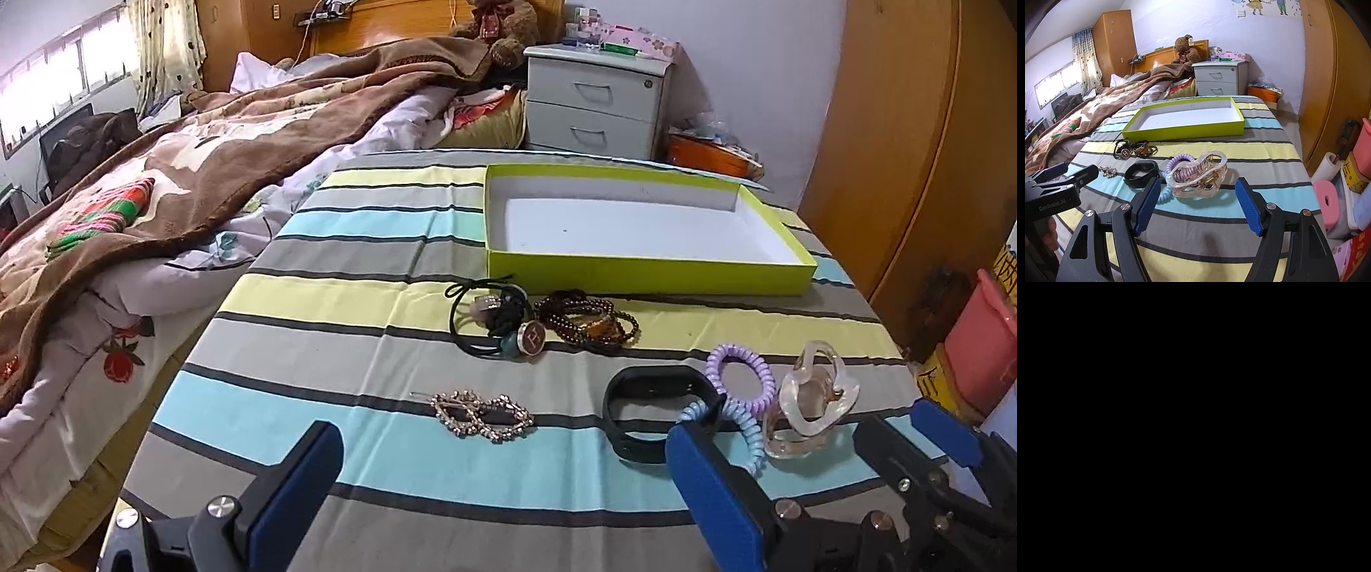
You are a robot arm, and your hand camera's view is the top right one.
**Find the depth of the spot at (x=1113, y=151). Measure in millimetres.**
279 mm or so.

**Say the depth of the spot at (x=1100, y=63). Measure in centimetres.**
It's 167.5 cm away.

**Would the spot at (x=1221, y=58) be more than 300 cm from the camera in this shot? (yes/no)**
no

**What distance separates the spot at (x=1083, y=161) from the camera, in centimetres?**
I'd say 26.5 cm.

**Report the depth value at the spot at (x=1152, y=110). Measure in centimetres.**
Somewhere near 39.5 cm.

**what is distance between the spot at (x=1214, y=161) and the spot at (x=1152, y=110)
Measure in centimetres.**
27.7 cm

